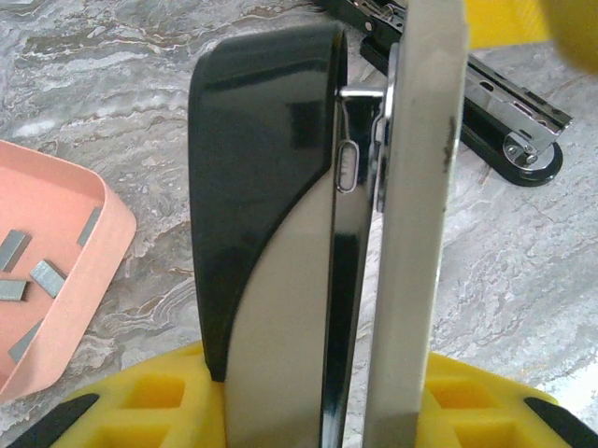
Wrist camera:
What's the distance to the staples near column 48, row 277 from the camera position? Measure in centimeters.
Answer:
22.7 centimeters, roughly.
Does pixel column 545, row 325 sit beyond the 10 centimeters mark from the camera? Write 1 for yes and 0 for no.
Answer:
1
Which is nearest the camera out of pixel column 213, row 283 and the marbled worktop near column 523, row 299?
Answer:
Pixel column 213, row 283, I think.
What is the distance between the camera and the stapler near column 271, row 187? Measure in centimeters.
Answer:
Somewhere near 5.9 centimeters.
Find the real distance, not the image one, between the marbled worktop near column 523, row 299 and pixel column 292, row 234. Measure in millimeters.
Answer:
Close to 186 millimeters.
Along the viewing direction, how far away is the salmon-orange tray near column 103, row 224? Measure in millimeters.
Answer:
It's roughly 196 millimeters from the lens.
